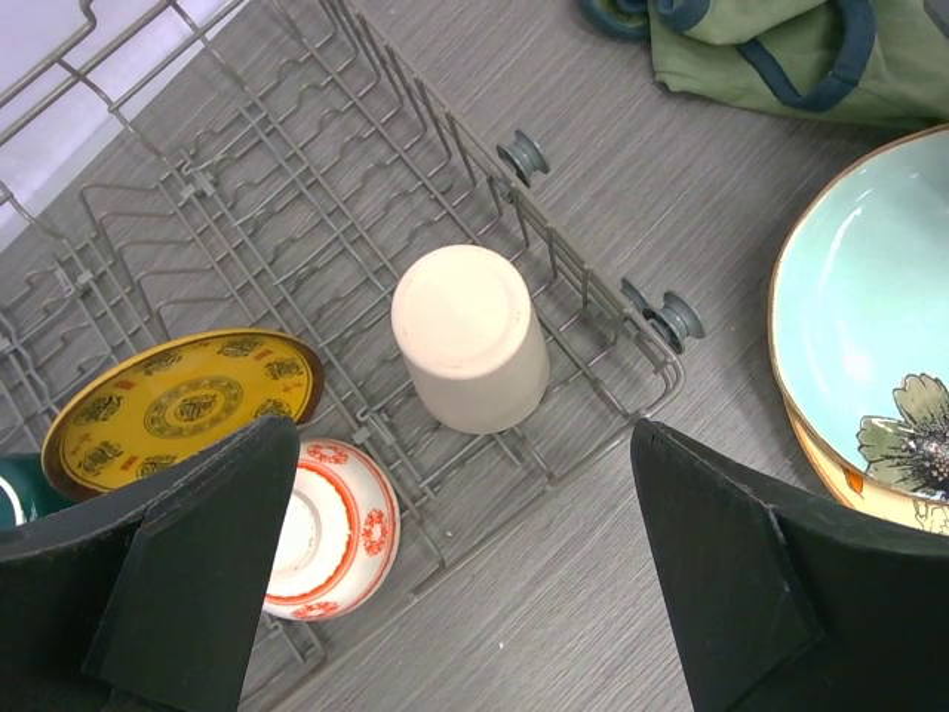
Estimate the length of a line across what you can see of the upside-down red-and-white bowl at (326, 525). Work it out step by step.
Physical span ≈ 10.1 cm
Edges: (320, 620), (360, 451)
Span in the image = √((360 − 320)² + (620 − 451)²) = 174 px
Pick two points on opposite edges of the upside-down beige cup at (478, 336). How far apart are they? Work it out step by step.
Physical span ≈ 6.1 cm
Edges: (405, 363), (537, 316)
Span in the image = √((537 − 405)² + (363 − 316)²) = 140 px
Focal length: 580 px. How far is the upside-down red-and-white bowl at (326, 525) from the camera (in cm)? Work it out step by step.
Distance = focal length × physical span ÷ span in the image = 580 × 10.1 ÷ 174 = 33.7 cm
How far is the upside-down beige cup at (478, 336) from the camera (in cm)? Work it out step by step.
Distance = focal length × physical span ÷ span in the image = 580 × 6.1 ÷ 140 = 25.3 cm
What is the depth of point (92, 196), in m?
0.456
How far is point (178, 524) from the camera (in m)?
0.089
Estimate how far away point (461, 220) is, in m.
0.397
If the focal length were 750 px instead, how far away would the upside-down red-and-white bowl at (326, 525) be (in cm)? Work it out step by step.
Distance = focal length × physical span ÷ span in the image = 750 × 10.1 ÷ 174 = 43.5 cm
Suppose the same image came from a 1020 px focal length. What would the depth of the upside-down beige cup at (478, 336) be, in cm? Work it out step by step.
Distance = focal length × physical span ÷ span in the image = 1020 × 6.1 ÷ 140 = 44.4 cm
